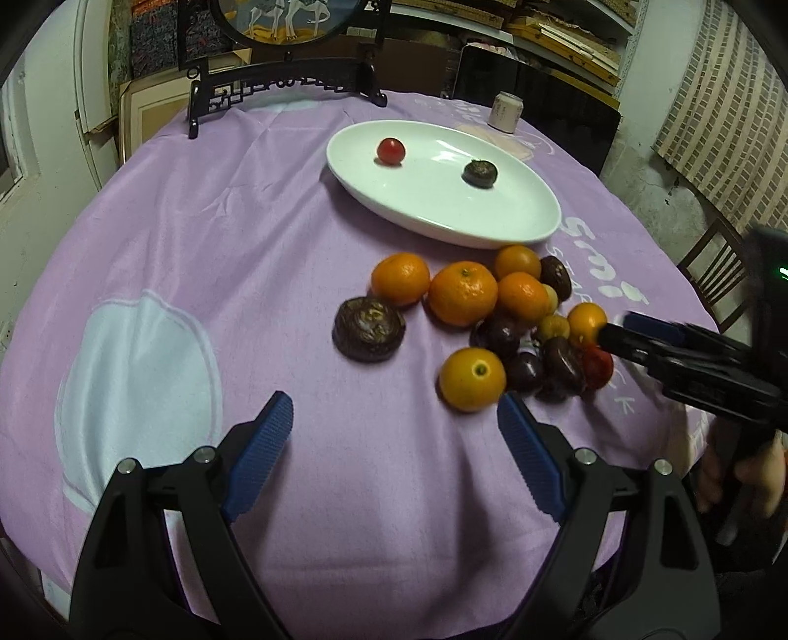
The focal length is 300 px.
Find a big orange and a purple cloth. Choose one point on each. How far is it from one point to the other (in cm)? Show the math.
Big orange: pixel (463, 292), depth ≈ 17.7 cm
Purple cloth: pixel (190, 296), depth ≈ 16.8 cm
Gap in the image plane ≈ 17.7 cm
Depth gap = 17.7 - 16.8 = 0.9 cm
Distance = sqrt(gap in the image plane^2 + depth gap^2) = sqrt(17.7^2 + 0.9^2) = 17.7 cm
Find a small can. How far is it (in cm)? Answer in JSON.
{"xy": [507, 107], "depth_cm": 50.4}
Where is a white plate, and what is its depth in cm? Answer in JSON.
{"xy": [425, 196], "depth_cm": 28.2}
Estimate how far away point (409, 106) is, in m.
0.535
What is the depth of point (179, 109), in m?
0.790
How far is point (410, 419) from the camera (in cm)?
15.3
